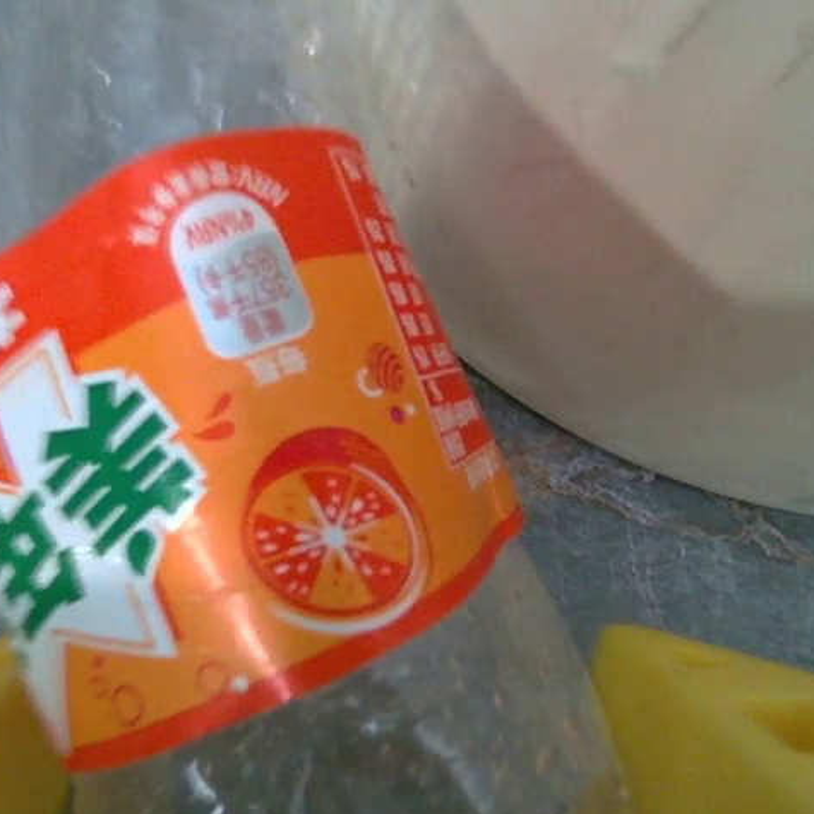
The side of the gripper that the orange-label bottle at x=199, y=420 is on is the left.
